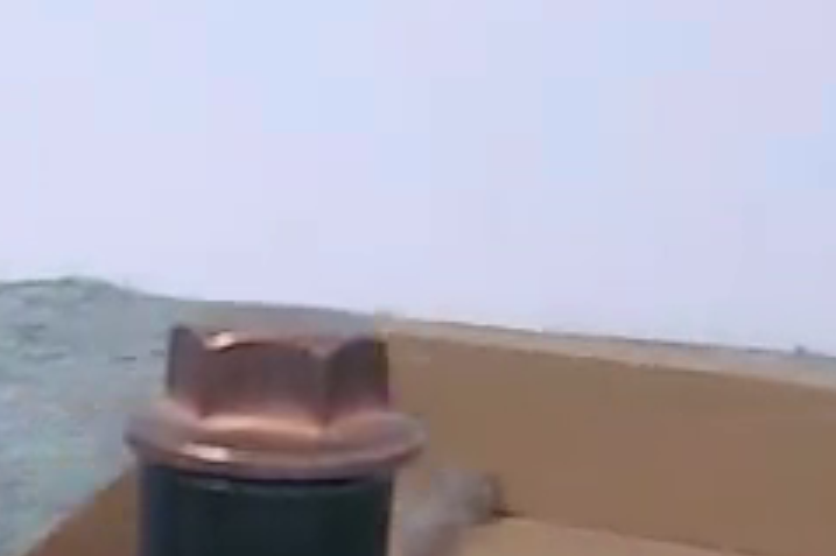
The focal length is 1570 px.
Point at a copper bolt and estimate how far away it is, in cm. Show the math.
Location: (260, 407)
Opposite edges: (160, 399), (398, 410)
Size in pixels = sqrt((398 - 160)^2 + (410 - 399)^2) = 238 px
Actual size: about 1.7 cm
Distance from the camera = focal length * actual size / size in pixels = 1570 * 1.7 / 238 = 11.2 cm
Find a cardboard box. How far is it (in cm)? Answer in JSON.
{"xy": [743, 540], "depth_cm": 32.6}
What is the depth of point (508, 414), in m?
0.34
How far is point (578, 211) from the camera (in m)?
0.45
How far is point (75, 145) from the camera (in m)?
0.51
